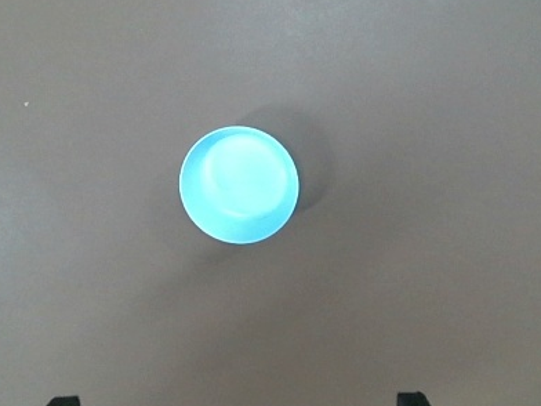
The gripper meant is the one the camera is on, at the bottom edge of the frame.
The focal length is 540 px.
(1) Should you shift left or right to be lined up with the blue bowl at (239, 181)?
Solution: Left.
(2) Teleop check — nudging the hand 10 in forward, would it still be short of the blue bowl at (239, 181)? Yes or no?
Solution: Yes.
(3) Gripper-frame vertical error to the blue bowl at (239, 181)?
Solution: 1.6 in up.
